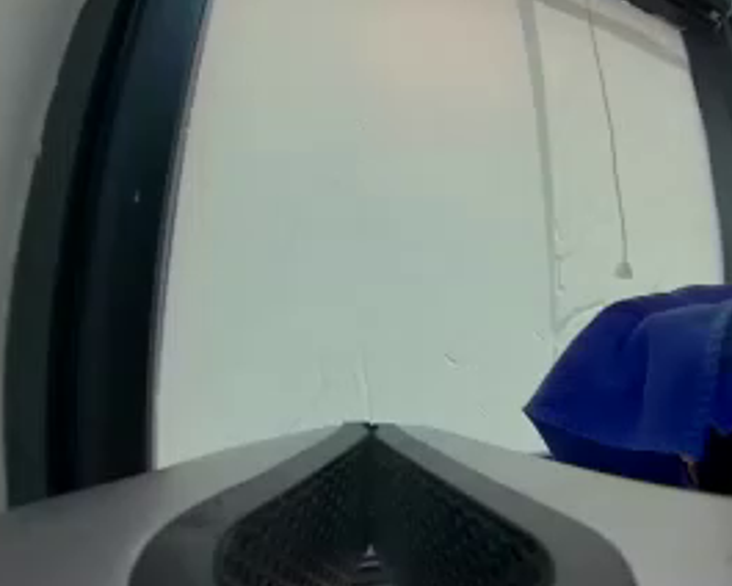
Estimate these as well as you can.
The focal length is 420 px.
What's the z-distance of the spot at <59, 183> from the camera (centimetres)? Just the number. 22
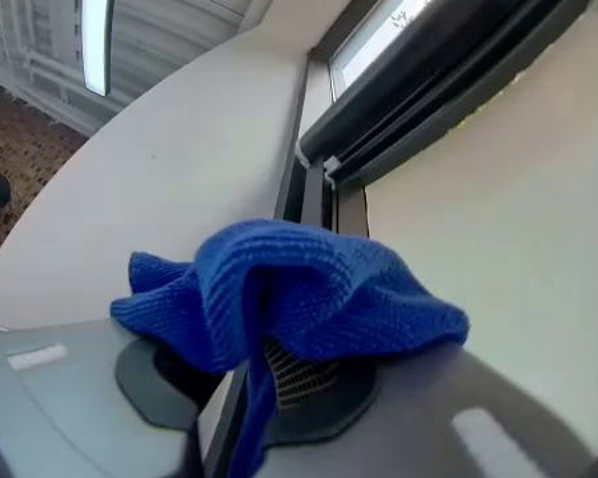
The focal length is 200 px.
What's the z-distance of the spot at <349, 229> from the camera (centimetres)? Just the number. 22
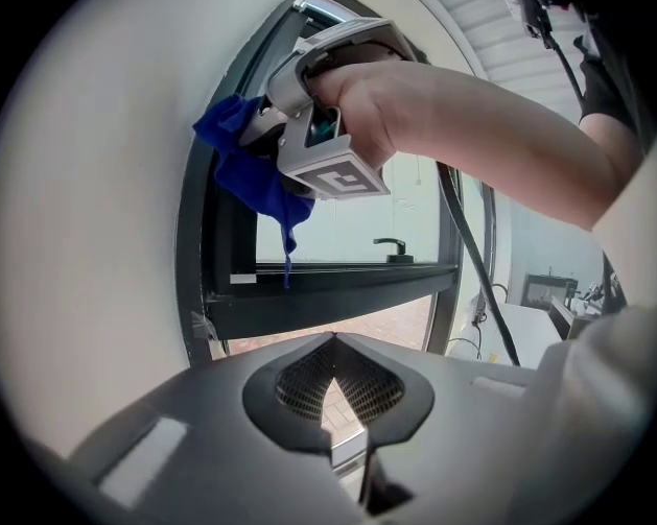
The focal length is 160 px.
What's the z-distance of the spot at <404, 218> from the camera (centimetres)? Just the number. 51
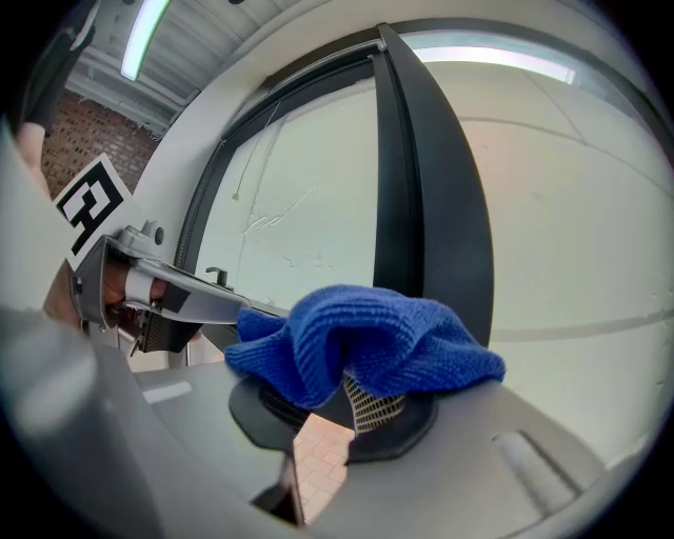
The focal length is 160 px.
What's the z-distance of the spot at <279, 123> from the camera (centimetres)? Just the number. 51
